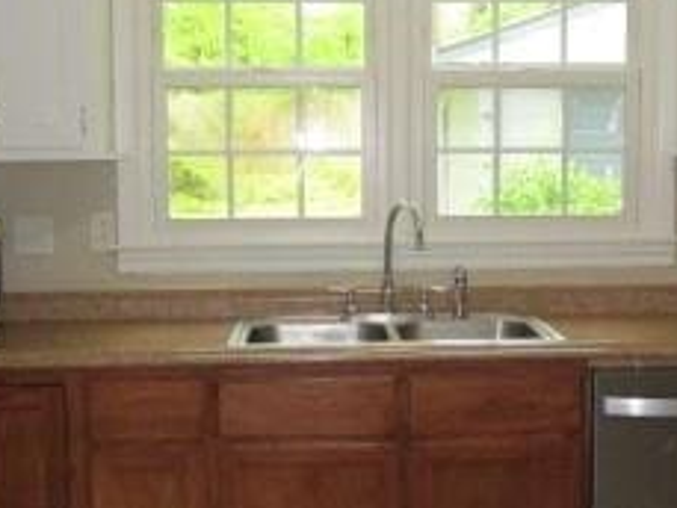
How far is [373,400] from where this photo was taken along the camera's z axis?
242cm

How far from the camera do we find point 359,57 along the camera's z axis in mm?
2881

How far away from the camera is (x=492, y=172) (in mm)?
2936

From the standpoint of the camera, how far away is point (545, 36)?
2869mm

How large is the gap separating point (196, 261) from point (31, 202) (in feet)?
1.77

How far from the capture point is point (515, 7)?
2.85m

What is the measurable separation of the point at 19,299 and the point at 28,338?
0.35 m

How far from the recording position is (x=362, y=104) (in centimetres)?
290

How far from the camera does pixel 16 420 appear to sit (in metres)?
2.50

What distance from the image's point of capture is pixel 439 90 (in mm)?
2887

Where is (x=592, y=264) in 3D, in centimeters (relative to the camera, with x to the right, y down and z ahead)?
(83, 3, 292)

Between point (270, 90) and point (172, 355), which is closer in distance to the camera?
point (172, 355)

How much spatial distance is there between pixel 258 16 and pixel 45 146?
2.47ft

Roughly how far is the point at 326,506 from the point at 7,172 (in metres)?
1.42

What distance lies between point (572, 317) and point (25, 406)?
1.57 metres

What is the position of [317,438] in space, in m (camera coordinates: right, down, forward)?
(-0.04, 0.47, 2.44)

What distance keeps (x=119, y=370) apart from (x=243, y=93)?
3.18ft

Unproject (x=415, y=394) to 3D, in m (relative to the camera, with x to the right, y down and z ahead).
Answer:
(0.21, 0.36, 2.41)

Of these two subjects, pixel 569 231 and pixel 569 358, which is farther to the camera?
pixel 569 231

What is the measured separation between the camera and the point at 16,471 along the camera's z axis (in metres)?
2.50
